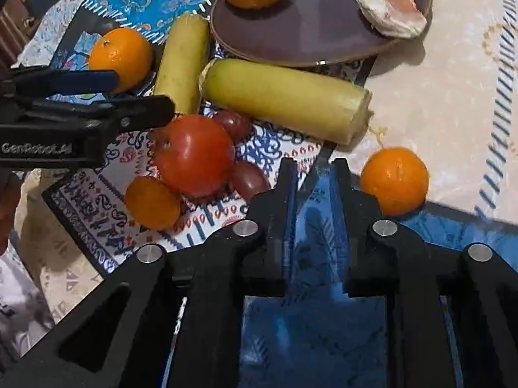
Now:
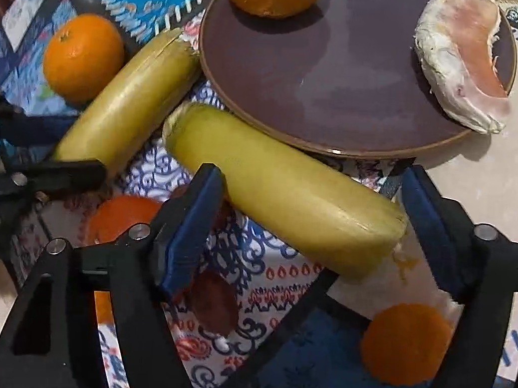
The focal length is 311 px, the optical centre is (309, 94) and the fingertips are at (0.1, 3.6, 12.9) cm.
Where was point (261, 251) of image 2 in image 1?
[277, 145]
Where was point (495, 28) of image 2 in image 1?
out of view
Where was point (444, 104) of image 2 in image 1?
[379, 27]
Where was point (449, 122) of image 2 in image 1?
[386, 38]
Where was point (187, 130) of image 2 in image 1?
[217, 74]
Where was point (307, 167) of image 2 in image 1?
[299, 73]
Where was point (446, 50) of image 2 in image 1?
out of view
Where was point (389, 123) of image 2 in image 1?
[348, 41]
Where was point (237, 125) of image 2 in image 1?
[250, 64]
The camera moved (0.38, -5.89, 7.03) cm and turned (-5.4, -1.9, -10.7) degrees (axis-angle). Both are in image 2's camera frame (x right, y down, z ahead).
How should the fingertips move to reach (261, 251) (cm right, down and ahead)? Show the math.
In image 1: (277, 145)
Lens distortion: too large to triangulate
Estimated depth ~ 12.1 cm
Right of the camera ~ -2.1 cm
Down from the camera ~ 6.8 cm
Offset = (right, down, depth) - fingertips = (-2.1, 6.8, 12.1) - (0.1, 3.6, 12.9) = (-2.2, 3.2, -0.8) cm
Would the fingertips close on that exact spot? no
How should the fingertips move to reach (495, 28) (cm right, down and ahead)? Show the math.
In image 1: out of view, so can't triangulate
Estimated depth ~ 15.9 cm
Right of the camera ~ 11.1 cm
Down from the camera ~ -4.0 cm
Offset = (right, down, depth) - fingertips = (11.1, -4.0, 15.9) - (0.1, 3.6, 12.9) = (11.0, -7.6, 3.0) cm
Would the fingertips close on that exact spot? no
